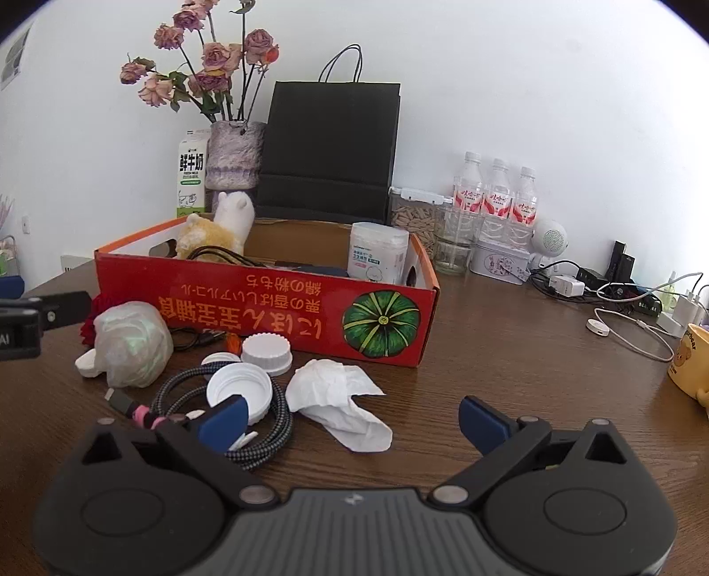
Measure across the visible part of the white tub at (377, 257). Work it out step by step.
Physical size ≈ 6.7 cm
Edges: (349, 248), (406, 257)
Apparent size = √((406 − 349)² + (257 − 248)²) = 58 px
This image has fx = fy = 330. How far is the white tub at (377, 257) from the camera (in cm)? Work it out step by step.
Distance = focal length × physical size / apparent size = 330 × 6.7 / 58 = 38.1 cm
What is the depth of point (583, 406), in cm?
23.8
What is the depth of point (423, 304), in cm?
24.2
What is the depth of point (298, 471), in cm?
16.6
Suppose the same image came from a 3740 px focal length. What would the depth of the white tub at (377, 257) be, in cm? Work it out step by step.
Distance = focal length × physical size / apparent size = 3740 × 6.7 / 58 = 432.0 cm
